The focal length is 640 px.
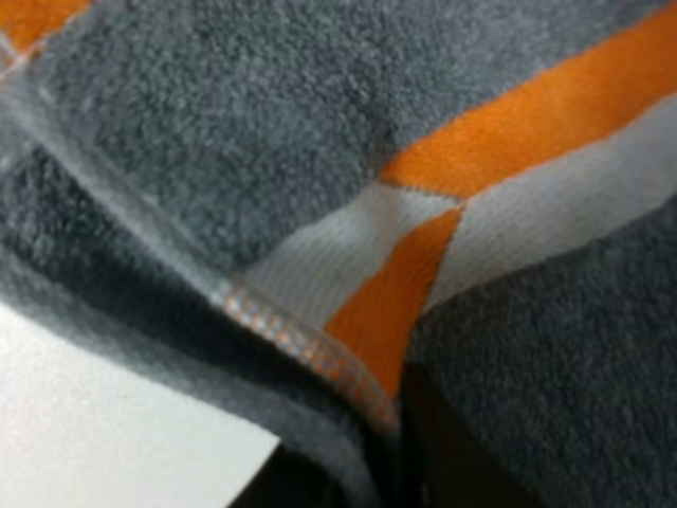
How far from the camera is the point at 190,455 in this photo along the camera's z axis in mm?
167

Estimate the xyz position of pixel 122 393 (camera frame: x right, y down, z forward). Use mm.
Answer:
(-54, 35, 161)

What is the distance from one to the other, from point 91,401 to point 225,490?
0.041m

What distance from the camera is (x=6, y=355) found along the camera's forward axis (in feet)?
0.522

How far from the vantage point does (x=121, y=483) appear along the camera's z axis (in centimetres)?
17.1

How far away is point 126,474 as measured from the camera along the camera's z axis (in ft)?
0.557

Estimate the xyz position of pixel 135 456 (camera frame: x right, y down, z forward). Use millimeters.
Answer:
(-53, 53, 168)

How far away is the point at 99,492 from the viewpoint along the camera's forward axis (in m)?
0.172

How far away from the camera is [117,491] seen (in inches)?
6.75

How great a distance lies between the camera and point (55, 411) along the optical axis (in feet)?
0.539

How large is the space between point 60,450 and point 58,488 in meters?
0.012

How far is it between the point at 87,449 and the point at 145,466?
1.5 cm

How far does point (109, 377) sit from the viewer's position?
15.9 cm

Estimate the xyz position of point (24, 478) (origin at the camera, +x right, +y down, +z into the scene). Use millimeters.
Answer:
(-83, 60, 171)

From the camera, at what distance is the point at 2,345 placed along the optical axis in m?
0.158
